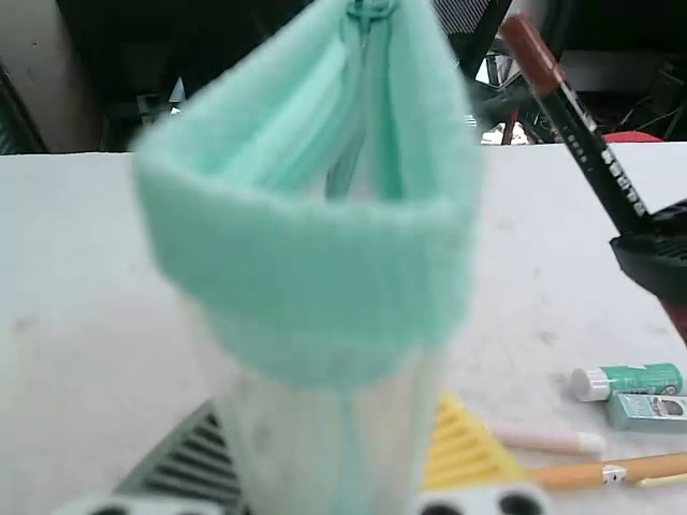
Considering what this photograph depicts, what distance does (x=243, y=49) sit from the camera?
0.64 metres

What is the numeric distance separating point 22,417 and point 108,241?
0.15m

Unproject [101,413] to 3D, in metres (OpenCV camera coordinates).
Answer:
(-0.133, 0.086, 0.268)

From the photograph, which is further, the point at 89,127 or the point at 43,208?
the point at 89,127

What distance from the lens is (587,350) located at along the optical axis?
32.5 centimetres

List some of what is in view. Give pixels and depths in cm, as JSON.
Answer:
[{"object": "orange pencil", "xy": [612, 470], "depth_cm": 26.0}, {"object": "small teal box", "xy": [648, 410], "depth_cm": 27.4}, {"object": "green glue stick", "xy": [628, 379], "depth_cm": 28.5}, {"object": "white pen", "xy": [547, 438], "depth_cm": 27.1}]

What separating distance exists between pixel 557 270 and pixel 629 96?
2.40 meters

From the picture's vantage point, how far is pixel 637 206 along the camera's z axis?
15.8cm

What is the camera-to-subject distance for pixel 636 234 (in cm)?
15.4

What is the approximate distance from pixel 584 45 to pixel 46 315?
7.960 ft

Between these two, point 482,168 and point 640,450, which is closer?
point 640,450

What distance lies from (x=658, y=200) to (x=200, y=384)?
17.91 inches

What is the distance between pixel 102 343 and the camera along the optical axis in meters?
0.30

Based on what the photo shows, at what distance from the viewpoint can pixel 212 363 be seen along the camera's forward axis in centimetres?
29.9

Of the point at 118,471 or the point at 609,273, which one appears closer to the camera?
the point at 118,471

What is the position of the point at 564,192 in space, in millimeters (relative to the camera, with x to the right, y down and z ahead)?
(214, -63, 473)

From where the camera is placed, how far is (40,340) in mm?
302

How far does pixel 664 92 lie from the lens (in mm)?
2148
